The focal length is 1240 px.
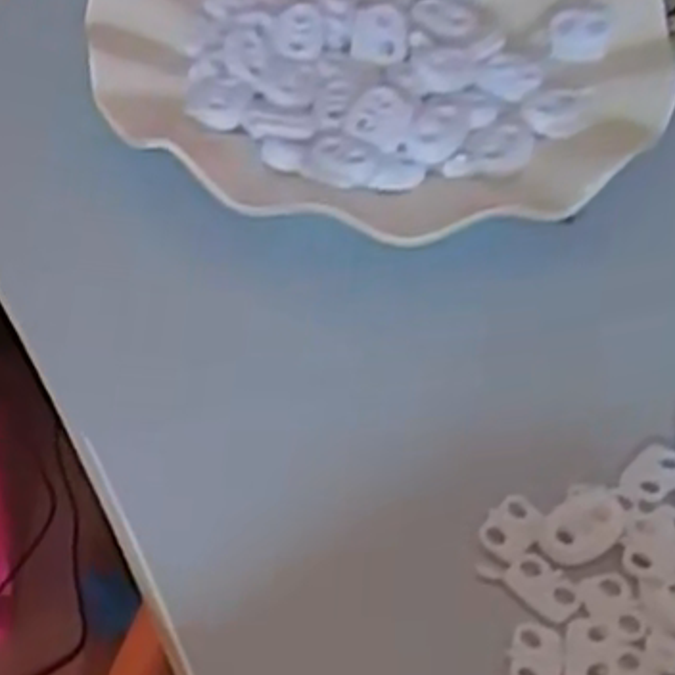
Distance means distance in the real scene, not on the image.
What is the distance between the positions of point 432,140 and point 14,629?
30.87 inches

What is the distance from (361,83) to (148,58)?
0.223 ft

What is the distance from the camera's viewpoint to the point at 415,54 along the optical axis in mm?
399

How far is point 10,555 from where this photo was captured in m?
1.007

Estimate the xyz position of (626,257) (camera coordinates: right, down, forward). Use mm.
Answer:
(80, -22, 361)

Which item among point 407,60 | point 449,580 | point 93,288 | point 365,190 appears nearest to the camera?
point 449,580

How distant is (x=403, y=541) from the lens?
11.98 inches

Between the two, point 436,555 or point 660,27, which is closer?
point 436,555

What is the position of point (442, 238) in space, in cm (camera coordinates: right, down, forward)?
(2.8, -2.7, 34.8)

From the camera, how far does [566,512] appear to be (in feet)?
1.012

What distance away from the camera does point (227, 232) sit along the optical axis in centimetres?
42.6

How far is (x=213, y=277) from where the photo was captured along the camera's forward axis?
0.451m

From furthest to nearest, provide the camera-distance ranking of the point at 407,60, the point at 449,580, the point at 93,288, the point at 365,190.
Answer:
the point at 93,288 → the point at 407,60 → the point at 365,190 → the point at 449,580

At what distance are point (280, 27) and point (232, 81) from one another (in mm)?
29

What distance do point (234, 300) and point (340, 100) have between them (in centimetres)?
10.3

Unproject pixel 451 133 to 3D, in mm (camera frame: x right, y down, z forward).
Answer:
(33, -60, 376)

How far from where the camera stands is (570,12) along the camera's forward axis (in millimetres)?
420

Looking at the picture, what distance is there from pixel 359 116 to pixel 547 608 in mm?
156

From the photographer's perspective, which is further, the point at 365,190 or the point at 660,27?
the point at 660,27

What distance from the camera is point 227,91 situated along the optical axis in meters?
0.385

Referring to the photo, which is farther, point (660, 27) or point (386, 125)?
point (660, 27)

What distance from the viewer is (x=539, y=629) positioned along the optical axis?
0.289m

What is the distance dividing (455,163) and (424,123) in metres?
0.015
